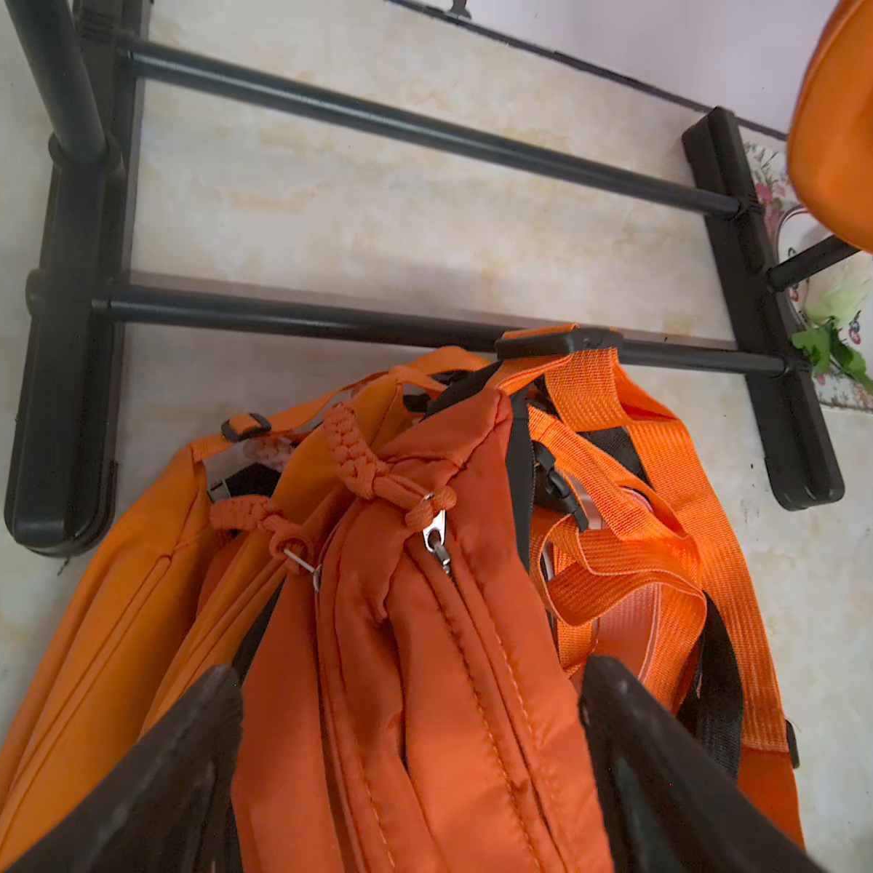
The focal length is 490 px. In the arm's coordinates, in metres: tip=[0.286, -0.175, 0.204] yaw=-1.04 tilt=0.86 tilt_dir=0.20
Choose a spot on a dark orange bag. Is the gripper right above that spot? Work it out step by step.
Dark orange bag: pixel (428, 643)
Where the gripper would land: (339, 661)
Offset right in the picture ≈ 0.024 m
Offset up in the picture ≈ 0.005 m
Picture right, in the arm's axes = (cos(yaw), sin(yaw)) = (cos(-1.04), sin(-1.04)) = (0.506, -0.862)
Picture up, in the arm's axes = (-sin(yaw), cos(yaw)) = (0.862, 0.506)
Move = offset right × picture right + offset up × picture up = 0.024 × (0.506, -0.862) + 0.005 × (0.862, 0.506) = (0.016, -0.018) m
Target = tip + move = (0.286, -0.175) + (0.016, -0.018) = (0.302, -0.193) m
Distance to move = √(0.016² + (-0.018)²) = 0.024 m
Lined up (within 0.02 m)? 0.024 ≥ 0.02, so no
